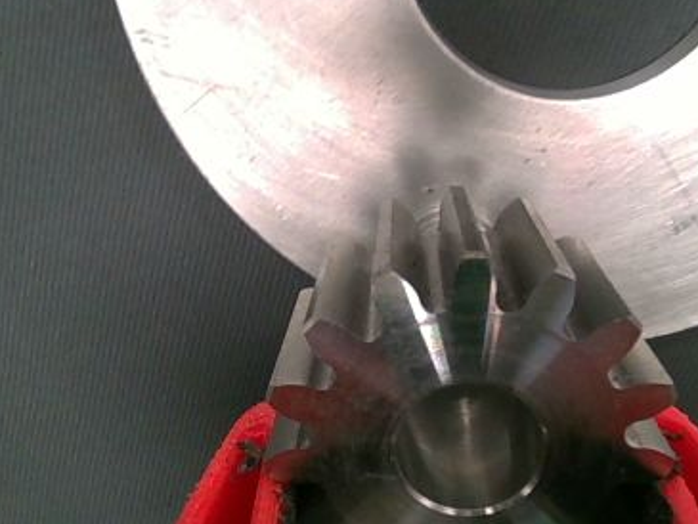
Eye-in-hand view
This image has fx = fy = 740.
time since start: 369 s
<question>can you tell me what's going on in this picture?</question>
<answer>a toothed metal gear sits between red gripper fingers, with a flat metal ring lying on a dark surface behind it.</answer>
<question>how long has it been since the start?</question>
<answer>369 seconds</answer>
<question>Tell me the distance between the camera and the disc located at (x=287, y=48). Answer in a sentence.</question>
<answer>It's 0.112 m away.</answer>
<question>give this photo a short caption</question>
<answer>a shiny gear held in front of a round metal plate.</answer>
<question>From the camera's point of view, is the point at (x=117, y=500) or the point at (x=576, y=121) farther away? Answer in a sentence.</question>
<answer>The point at (x=117, y=500) lies farther out.</answer>
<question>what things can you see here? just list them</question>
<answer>a silver toothed gear, a flat metal disc with a hole in it, red gripper fingers and a dark ridged surface.</answer>
